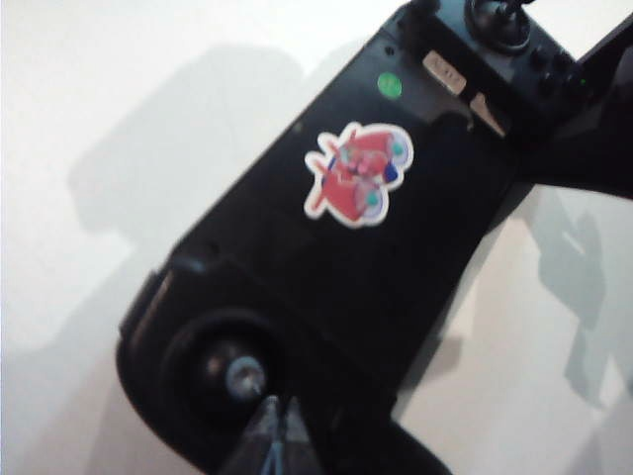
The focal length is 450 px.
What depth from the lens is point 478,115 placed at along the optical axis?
0.182 meters

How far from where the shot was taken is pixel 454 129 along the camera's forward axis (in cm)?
17.6

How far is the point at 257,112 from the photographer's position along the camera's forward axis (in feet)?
0.579

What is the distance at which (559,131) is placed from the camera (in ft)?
0.593

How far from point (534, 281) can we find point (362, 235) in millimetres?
112

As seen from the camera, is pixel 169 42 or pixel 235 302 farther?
pixel 169 42

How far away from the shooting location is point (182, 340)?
11.4cm

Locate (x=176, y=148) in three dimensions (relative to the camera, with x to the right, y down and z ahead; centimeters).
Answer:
(-5.3, -3.2, 16.1)

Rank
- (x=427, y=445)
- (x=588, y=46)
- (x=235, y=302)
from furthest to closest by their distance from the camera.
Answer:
(x=588, y=46) > (x=427, y=445) > (x=235, y=302)

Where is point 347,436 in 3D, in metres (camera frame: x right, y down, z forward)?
(0.006, 0.054, 0.123)

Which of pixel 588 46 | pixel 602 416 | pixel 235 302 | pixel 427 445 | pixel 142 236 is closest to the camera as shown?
pixel 235 302

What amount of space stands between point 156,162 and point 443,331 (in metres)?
0.131

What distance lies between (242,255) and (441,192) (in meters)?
0.079

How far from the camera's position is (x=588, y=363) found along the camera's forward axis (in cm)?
21.9

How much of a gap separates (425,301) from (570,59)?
0.418 feet

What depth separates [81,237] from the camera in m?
0.144

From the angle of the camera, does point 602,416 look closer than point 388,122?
No

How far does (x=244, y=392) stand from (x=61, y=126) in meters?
0.106

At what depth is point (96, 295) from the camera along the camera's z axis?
0.467ft

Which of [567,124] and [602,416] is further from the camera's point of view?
[602,416]

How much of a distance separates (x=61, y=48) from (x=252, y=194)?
0.276 feet

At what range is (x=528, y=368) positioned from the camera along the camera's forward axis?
204 millimetres

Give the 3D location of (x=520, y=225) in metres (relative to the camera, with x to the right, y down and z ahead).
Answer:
(0.095, -0.007, 0.219)
